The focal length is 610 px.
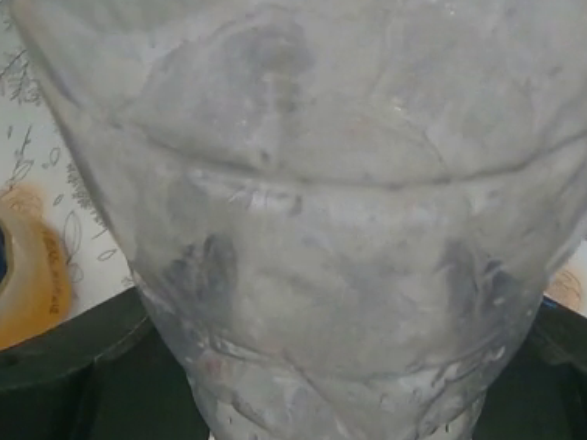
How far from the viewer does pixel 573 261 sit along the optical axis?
0.846ft

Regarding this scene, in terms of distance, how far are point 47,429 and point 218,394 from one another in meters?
0.034

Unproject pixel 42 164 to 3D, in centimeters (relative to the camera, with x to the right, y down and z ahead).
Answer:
(-12.1, -2.7, 30.3)

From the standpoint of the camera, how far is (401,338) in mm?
82

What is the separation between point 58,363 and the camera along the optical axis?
0.251 feet

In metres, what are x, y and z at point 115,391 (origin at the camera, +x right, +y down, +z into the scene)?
(-0.022, 0.022, 0.081)

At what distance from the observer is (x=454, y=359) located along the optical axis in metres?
0.089

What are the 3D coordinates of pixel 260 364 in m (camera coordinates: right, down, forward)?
(-0.004, 0.020, 0.087)

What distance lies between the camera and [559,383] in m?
0.075

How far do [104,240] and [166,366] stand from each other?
0.205m

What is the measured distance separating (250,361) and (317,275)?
0.066ft

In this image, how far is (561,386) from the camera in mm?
75

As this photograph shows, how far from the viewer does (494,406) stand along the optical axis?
102 mm

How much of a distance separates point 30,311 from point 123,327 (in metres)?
0.182

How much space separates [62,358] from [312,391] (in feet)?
0.108

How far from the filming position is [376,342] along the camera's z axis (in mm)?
81

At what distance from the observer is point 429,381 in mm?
89

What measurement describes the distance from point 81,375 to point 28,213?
0.248 m
